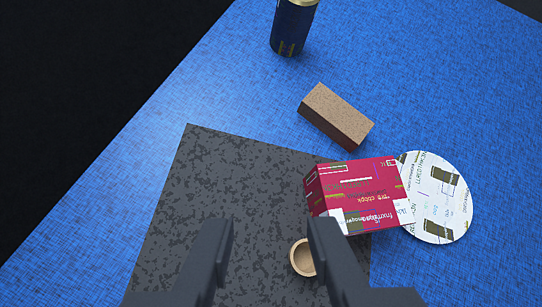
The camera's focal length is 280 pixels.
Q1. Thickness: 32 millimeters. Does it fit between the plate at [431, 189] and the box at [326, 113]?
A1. yes

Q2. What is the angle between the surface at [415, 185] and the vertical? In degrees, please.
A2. 90

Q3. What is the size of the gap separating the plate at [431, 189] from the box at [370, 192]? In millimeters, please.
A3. 10

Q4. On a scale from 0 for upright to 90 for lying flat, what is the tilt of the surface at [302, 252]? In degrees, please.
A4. 90

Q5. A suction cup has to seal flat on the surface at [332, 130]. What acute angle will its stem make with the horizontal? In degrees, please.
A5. 0

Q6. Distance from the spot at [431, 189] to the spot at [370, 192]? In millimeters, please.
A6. 171

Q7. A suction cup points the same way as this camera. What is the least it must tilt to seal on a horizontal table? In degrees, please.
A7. 23

